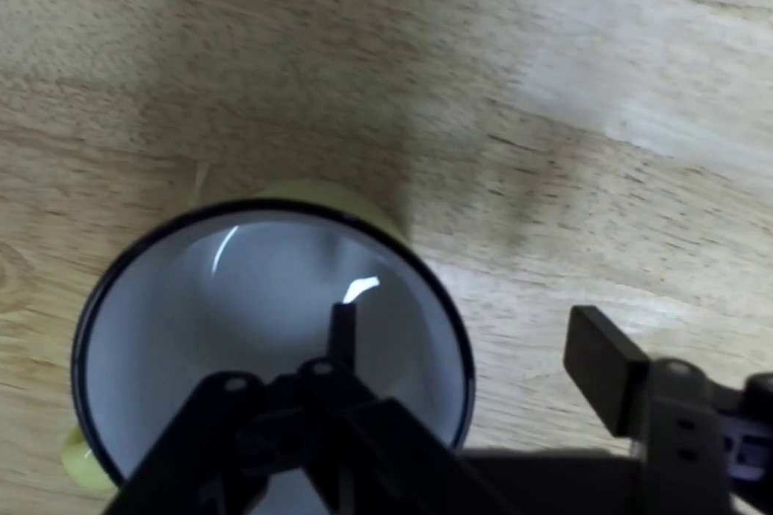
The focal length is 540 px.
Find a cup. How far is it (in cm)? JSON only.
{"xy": [214, 296], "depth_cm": 20.1}
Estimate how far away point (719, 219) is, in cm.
21.0
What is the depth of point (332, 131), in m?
0.20
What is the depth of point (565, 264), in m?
0.21
